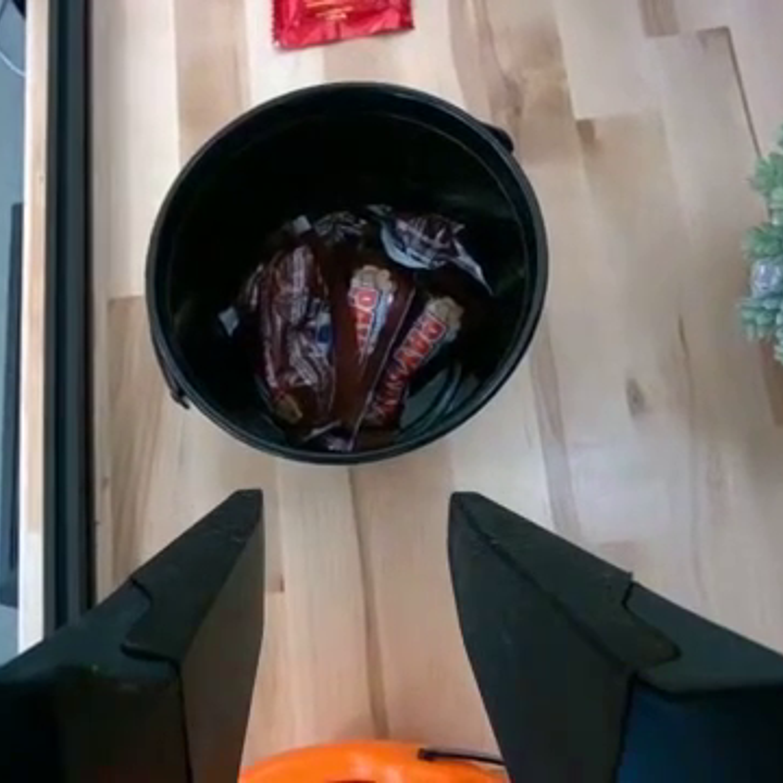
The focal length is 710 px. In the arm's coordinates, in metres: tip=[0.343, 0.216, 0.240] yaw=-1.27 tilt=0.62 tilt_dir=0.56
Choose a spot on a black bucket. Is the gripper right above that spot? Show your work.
Black bucket: pixel (342, 266)
Going straight down, the gripper lands at: (412, 560)
Offset right in the picture ≈ -0.025 m
Offset up in the picture ≈ 0.130 m
Picture right, in the arm's axes = (cos(yaw), sin(yaw)) = (cos(-1.27), sin(-1.27)) = (0.296, -0.955)
Picture up, in the arm's axes = (-sin(yaw), cos(yaw)) = (0.955, 0.296)
Move = offset right × picture right + offset up × picture up = -0.025 × (0.296, -0.955) + 0.130 × (0.955, 0.296) = (0.117, 0.062) m
New position = tip + move = (0.343, 0.216) + (0.117, 0.062) = (0.460, 0.278) m
Length of the move = √(0.117² + 0.062²) = 0.132 m
Lined up (within 0.02 m)? 0.132 ≥ 0.02, so no
